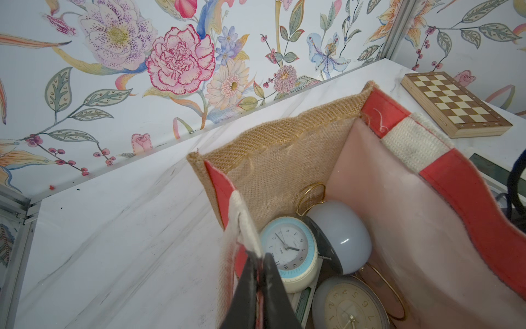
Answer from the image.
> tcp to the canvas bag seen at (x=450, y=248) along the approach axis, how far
approximately 4.5cm
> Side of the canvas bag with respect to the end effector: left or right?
right
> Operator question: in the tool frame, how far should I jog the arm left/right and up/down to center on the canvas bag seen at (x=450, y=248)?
right by 16.1cm and down by 4.5cm
